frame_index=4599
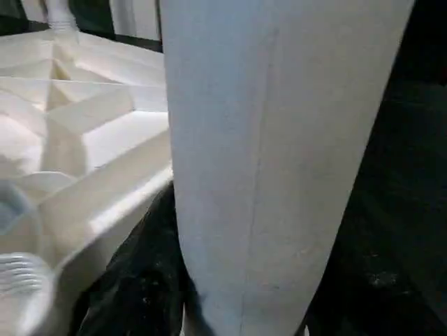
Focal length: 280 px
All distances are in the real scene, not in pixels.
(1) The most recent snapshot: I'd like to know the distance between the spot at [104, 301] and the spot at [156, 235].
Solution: Approx. 0.019 meters
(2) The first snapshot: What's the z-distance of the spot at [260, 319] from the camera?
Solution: Approx. 0.073 meters
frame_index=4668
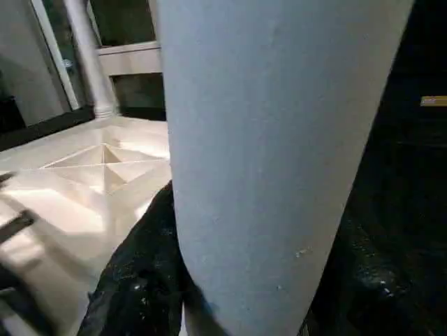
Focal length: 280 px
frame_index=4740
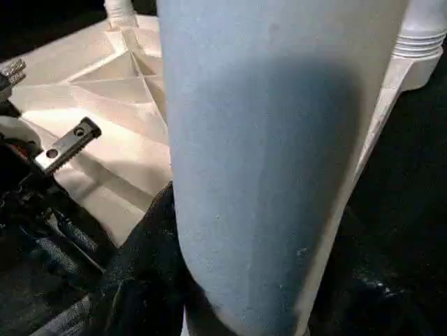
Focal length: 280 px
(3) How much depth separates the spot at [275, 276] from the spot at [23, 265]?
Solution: Approx. 0.149 meters
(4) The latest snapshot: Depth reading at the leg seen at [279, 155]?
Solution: Approx. 0.049 meters
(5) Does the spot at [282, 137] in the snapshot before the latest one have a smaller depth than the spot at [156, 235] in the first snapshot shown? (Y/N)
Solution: Y
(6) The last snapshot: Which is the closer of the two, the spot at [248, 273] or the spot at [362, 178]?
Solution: The spot at [248, 273]
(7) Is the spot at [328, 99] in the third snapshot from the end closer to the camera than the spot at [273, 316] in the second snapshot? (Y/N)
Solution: Y
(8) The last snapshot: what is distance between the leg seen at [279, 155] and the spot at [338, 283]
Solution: Approx. 0.042 meters
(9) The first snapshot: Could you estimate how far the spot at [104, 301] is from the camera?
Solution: Approx. 0.056 meters
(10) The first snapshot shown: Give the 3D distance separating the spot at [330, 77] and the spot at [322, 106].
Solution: Approx. 0.005 meters
